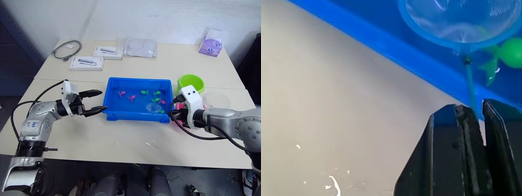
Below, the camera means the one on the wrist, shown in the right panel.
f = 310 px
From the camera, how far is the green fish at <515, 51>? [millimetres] 180 mm.
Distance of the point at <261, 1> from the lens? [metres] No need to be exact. 0.27 m.
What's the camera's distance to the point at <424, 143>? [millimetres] 73 mm.
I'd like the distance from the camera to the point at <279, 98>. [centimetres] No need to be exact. 25 cm.
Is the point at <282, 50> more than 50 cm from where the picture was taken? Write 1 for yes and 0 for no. 0
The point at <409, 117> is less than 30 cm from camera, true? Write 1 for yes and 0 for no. 1
